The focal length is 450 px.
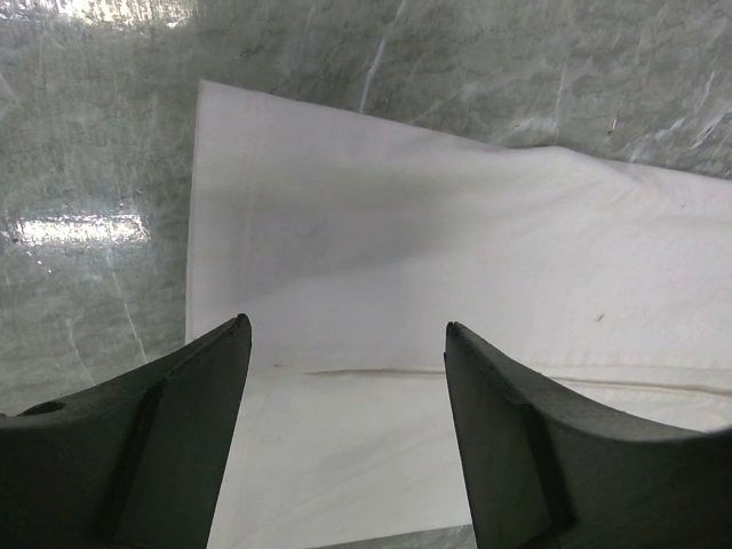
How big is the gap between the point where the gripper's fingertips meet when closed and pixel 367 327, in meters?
0.07

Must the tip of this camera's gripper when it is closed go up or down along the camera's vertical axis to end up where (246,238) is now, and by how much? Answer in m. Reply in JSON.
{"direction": "up", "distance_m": 0.033}

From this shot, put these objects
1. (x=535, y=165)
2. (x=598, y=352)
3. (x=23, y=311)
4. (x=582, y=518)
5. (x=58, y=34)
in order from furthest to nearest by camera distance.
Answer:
(x=598, y=352) → (x=535, y=165) → (x=23, y=311) → (x=58, y=34) → (x=582, y=518)

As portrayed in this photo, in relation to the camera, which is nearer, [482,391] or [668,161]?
[482,391]

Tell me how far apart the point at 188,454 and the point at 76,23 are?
13.3cm

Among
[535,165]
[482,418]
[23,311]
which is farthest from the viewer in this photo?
[535,165]

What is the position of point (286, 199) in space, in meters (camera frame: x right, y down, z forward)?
(-0.031, -0.031, 0.179)

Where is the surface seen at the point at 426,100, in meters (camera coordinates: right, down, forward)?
(0.025, -0.071, 0.180)

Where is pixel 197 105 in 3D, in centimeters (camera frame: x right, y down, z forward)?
(-5.9, -6.0, 15.6)

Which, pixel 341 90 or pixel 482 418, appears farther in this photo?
pixel 341 90

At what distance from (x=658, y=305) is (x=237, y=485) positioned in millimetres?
271

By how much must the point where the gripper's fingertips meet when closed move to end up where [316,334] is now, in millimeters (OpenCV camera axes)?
(-17, 9, 60)

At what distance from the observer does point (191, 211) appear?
170mm

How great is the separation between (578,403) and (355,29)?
145 mm

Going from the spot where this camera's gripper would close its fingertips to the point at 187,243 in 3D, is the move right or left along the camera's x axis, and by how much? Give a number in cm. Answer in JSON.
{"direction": "left", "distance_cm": 6.3}

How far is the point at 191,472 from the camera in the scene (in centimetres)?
10.1

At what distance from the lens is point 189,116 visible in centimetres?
15.6

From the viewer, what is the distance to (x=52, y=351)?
176mm

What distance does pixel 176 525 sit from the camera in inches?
3.72

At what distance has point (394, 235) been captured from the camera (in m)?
0.20

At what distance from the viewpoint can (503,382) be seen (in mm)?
93

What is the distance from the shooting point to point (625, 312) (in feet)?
0.89

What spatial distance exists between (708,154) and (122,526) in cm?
30.1

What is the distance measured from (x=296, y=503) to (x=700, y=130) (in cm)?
29.8

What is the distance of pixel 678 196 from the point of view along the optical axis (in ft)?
0.80

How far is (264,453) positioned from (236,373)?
115 mm

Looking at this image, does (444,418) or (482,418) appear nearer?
(482,418)
